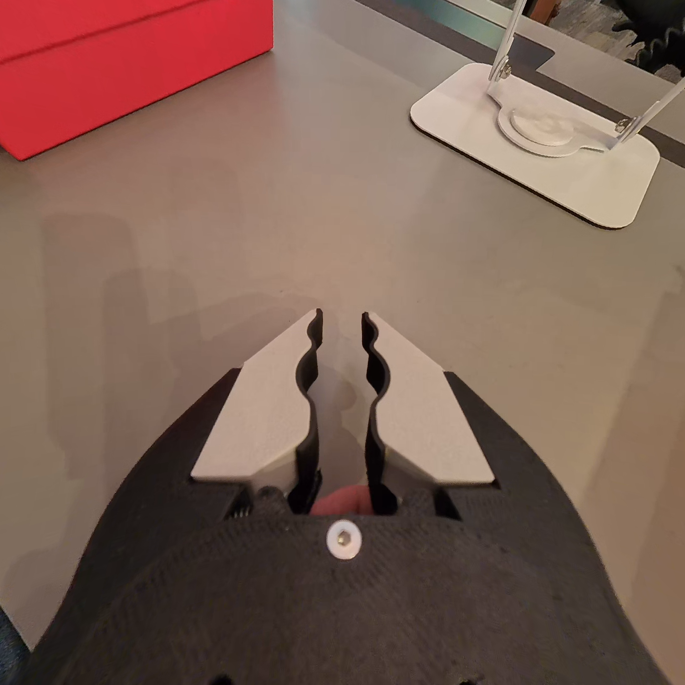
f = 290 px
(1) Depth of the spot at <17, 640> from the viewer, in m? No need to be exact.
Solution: 0.13 metres.
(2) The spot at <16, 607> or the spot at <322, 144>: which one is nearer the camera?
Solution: The spot at <16, 607> is closest.
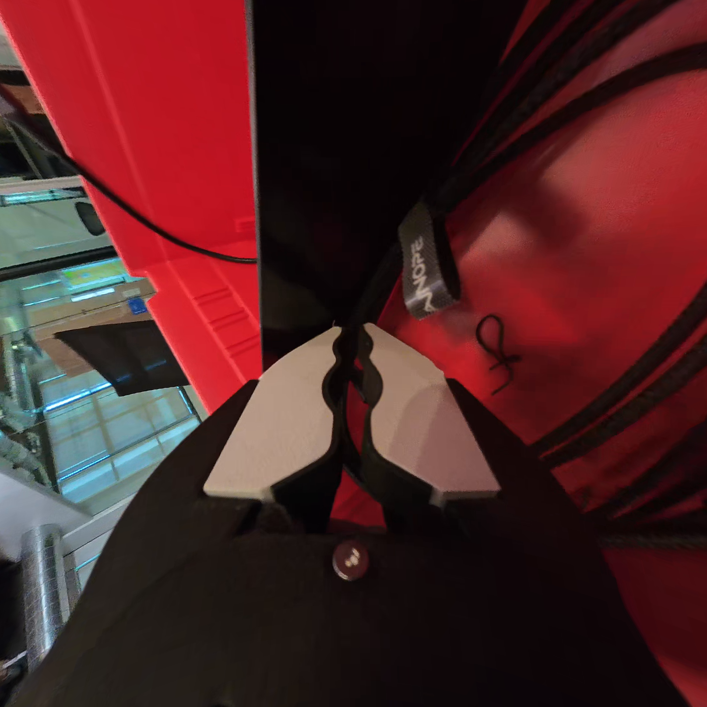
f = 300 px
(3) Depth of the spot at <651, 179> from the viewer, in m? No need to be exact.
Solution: 0.07 metres.
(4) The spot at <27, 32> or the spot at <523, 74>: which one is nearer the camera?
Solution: The spot at <523, 74> is closest.
